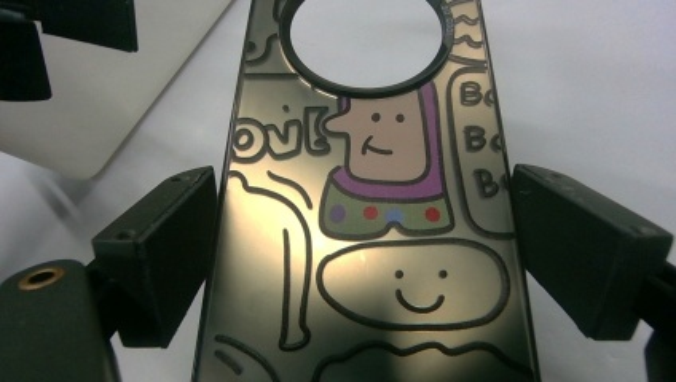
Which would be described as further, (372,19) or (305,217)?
(372,19)

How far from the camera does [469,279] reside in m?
0.071

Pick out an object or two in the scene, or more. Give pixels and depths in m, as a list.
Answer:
- case [375,239]: 0.074 m

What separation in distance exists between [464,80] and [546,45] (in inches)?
4.32

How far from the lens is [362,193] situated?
0.078m

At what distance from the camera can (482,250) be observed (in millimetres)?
73

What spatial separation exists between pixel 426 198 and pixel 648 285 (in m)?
0.043

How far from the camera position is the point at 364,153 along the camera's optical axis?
8.1cm

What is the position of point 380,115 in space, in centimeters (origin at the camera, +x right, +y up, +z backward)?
(1.1, 1.9, -8.4)

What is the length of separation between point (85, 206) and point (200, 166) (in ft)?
0.402

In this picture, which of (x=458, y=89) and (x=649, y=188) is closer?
(x=458, y=89)

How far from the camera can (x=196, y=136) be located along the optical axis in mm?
257

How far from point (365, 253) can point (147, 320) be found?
0.148ft

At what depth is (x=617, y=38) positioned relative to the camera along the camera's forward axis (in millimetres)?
150

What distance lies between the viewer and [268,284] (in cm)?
8.1

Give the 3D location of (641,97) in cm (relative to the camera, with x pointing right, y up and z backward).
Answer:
(12.0, 3.7, -13.5)

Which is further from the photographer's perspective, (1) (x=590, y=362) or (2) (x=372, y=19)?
(2) (x=372, y=19)

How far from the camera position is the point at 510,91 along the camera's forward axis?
16.1 centimetres
